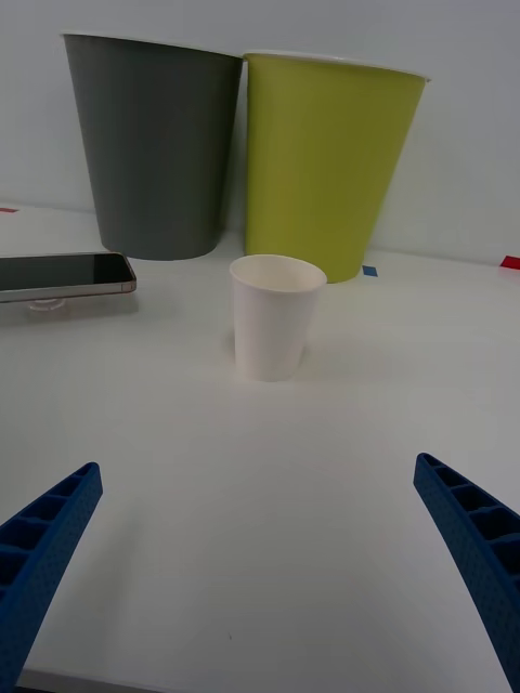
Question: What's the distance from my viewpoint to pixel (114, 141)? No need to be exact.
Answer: 0.46 meters

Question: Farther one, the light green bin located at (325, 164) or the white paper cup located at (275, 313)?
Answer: the light green bin

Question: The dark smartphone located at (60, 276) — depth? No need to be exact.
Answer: 0.37 meters

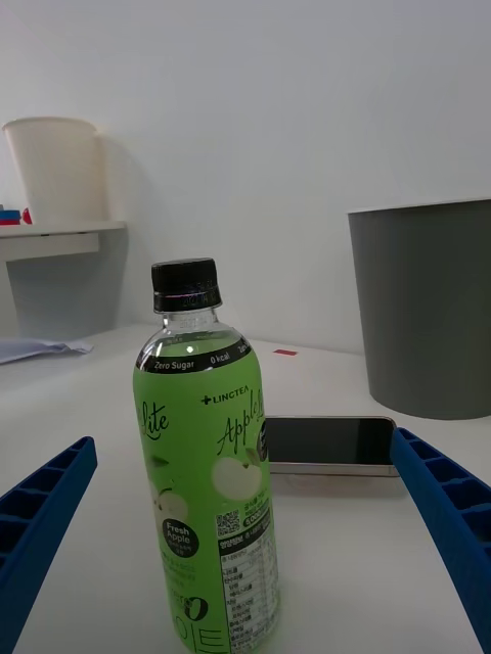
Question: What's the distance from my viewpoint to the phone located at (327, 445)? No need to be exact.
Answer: 0.33 meters

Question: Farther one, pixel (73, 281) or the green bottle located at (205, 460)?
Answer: pixel (73, 281)

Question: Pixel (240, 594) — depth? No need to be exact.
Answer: 0.20 meters

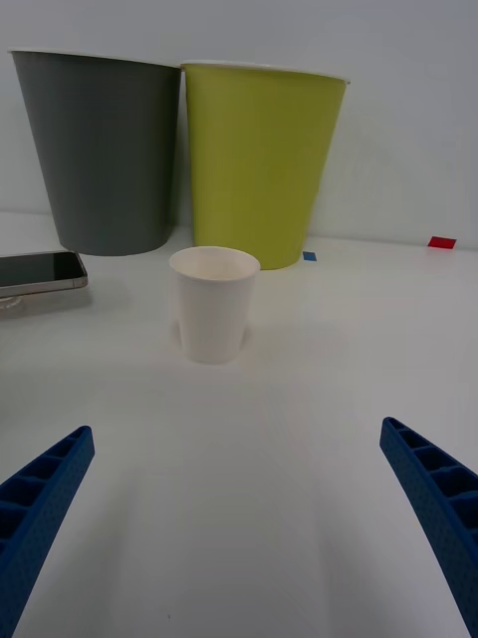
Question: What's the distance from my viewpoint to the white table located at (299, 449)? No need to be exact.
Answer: 0.26 meters

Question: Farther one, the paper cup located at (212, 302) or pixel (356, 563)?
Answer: the paper cup located at (212, 302)

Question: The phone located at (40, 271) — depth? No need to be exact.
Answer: 0.38 meters

